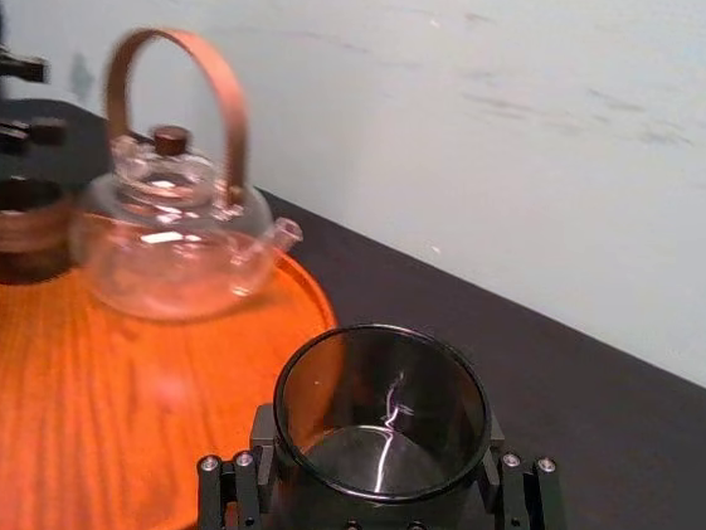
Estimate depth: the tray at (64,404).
278 mm
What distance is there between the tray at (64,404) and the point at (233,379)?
94 mm
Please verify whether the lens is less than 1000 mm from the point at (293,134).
yes
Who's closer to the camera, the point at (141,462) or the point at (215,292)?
the point at (141,462)
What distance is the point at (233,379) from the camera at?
313 mm
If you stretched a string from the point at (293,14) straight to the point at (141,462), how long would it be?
436 mm
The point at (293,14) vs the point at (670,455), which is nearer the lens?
the point at (670,455)
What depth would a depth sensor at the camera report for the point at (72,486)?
236 mm
